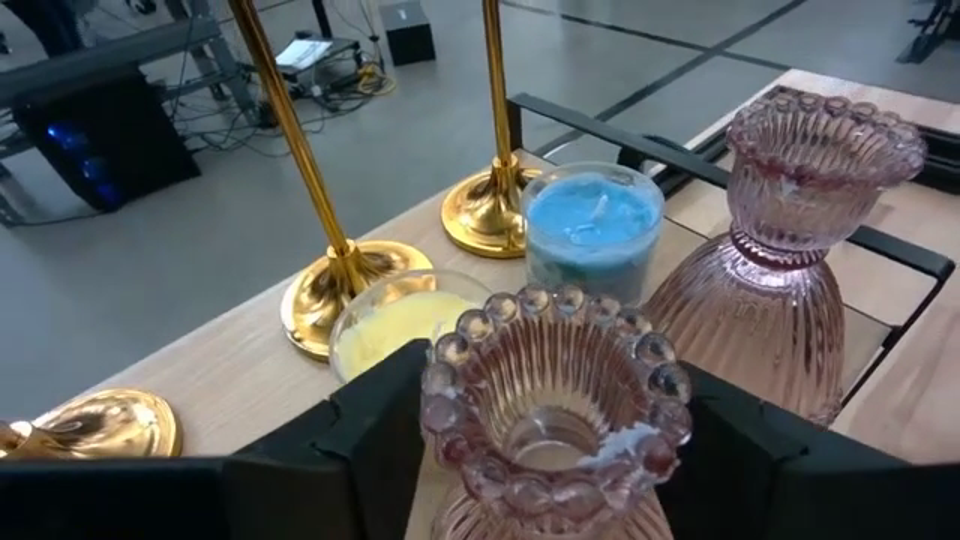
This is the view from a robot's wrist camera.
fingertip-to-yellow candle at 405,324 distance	5.7cm
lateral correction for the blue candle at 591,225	Right
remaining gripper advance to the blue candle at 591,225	8.1cm
